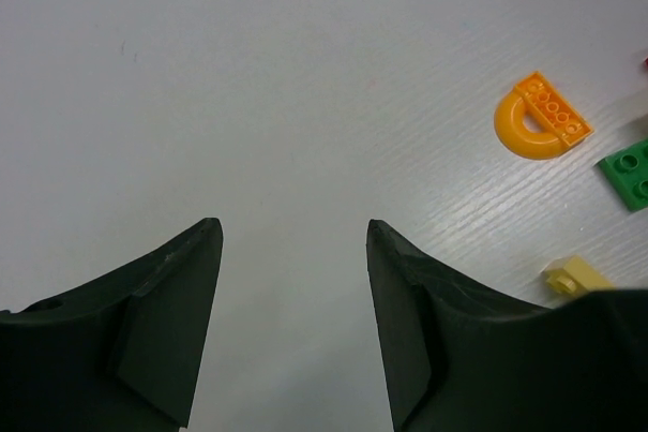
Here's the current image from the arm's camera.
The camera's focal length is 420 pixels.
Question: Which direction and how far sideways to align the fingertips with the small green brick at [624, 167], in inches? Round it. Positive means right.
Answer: 7

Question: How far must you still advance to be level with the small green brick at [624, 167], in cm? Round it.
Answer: 6

